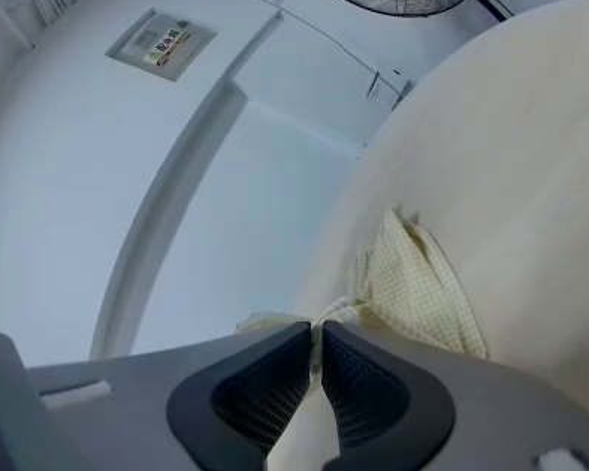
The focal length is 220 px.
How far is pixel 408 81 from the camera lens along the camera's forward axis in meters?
1.188

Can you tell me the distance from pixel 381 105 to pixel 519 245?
4.568 ft

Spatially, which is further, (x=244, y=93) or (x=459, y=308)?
(x=244, y=93)

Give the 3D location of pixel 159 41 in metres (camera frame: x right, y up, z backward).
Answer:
(-0.828, 1.098, -0.956)

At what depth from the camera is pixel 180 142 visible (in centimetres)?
99.2

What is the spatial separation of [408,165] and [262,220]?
88.5 centimetres

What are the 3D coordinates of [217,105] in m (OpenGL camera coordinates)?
(-0.444, 0.712, -1.123)

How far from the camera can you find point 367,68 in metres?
1.192

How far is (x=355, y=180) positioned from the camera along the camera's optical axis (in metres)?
0.648

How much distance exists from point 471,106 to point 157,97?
1.269 metres

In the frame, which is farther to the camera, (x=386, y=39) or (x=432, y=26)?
(x=386, y=39)

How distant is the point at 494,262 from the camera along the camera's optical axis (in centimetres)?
16.2

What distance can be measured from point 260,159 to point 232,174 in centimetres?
17.3

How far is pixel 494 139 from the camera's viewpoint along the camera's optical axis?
7.60 inches

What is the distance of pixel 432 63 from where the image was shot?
101.8 cm

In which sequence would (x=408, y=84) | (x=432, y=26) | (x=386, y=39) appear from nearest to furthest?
(x=432, y=26) → (x=386, y=39) → (x=408, y=84)

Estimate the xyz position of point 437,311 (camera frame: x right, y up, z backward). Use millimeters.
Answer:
(130, -73, -181)

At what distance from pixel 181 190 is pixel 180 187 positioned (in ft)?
0.059

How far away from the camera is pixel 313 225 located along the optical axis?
122.2cm

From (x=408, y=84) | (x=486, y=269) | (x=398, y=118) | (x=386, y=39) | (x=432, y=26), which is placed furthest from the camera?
(x=408, y=84)

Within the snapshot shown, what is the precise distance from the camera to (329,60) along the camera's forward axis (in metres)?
1.148

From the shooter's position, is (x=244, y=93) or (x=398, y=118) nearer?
(x=398, y=118)

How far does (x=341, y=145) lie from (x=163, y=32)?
1.306 m
